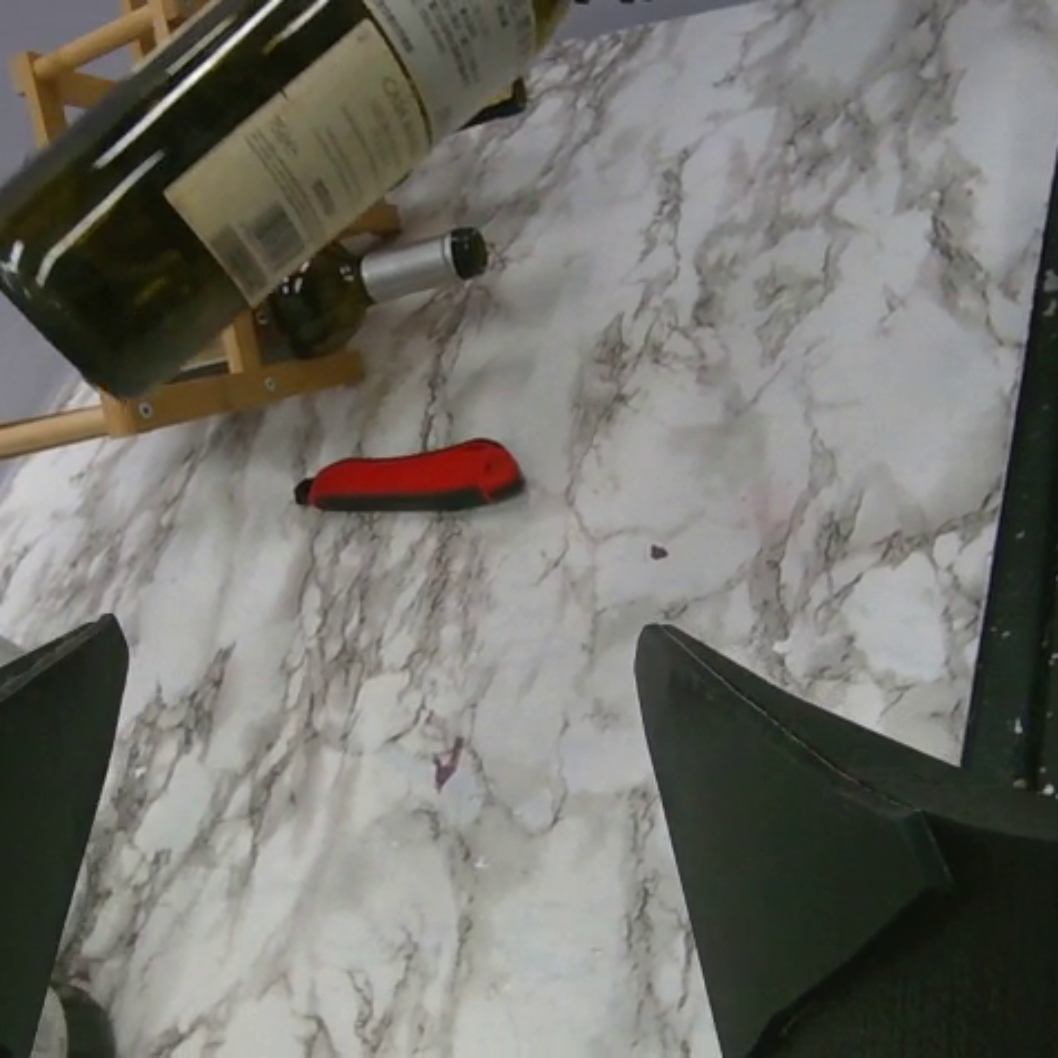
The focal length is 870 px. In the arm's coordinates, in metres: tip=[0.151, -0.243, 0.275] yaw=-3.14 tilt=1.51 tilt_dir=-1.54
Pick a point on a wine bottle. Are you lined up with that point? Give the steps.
Wine bottle: at (318, 307)
Spot straight below the gripper: (703, 932)
Offset right in the image ≈ -0.139 m
Offset up in the image ≈ 0.339 m
Image right, in the arm's axes = (cos(yaw), sin(yaw)) = (cos(-3.14), sin(-3.14)) = (-1.000, -0.002)
Image up, in the arm's axes = (-sin(yaw), cos(yaw)) = (0.002, -1.000)
Move = offset right × image right + offset up × image up = -0.139 × (-1.000, -0.002) + 0.339 × (0.002, -1.000) = (0.140, -0.339) m
Goal = tip + move = (0.151, -0.243) + (0.140, -0.339) = (0.291, -0.582) m
Length of the move = √(0.140² + (-0.339)²) = 0.367 m
Lined up (within 0.02 m)? 0.367 ≥ 0.02, so no
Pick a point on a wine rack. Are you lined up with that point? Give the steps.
Wine rack: at (225, 381)
Spot straight below the gripper: (703, 932)
Offset right in the image ≈ -0.177 m
Offset up in the image ≈ 0.269 m
Image right, in the arm's axes = (cos(yaw), sin(yaw)) = (cos(-3.14), sin(-3.14)) = (-1.000, -0.002)
Image up, in the arm's axes = (-sin(yaw), cos(yaw)) = (0.002, -1.000)
Move = offset right × image right + offset up × image up = -0.177 × (-1.000, -0.002) + 0.269 × (0.002, -1.000) = (0.178, -0.269) m
Goal = tip + move = (0.151, -0.243) + (0.178, -0.269) = (0.329, -0.512) m
Length of the move = √(0.178² + (-0.269)²) = 0.323 m
Lined up (within 0.02 m)? 0.323 ≥ 0.02, so no
